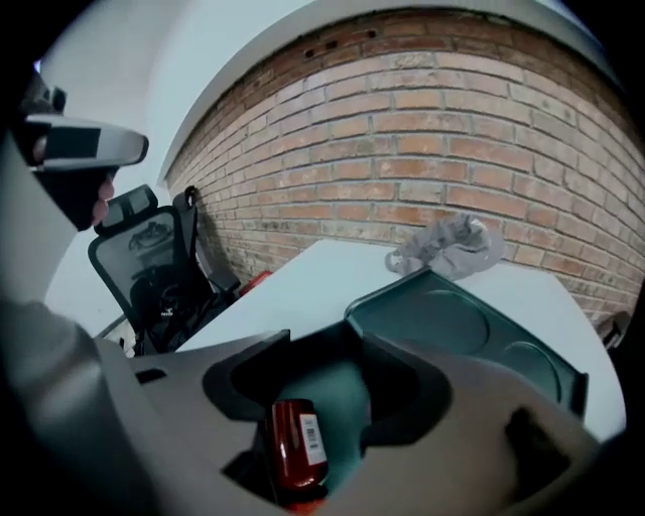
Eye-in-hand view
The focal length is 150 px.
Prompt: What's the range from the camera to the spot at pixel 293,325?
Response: 22.6 cm

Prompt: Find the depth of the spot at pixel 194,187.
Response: 87.6 cm

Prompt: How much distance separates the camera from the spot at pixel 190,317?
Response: 54.3 cm

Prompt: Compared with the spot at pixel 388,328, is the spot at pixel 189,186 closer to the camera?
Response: no

